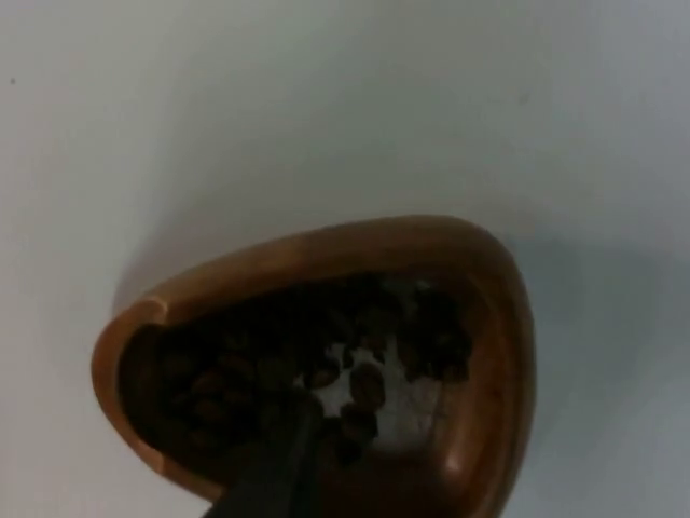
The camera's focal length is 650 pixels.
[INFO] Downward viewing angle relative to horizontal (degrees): 83
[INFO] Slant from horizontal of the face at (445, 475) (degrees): 50
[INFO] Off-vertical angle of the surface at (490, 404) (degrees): 27
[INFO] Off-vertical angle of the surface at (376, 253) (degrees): 66
